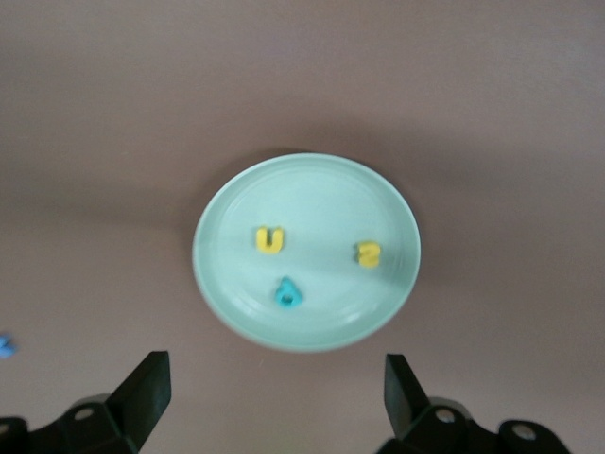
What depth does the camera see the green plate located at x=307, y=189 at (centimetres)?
Approximately 31.6 cm

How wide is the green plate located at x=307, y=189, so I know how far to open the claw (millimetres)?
Approximately 200 mm

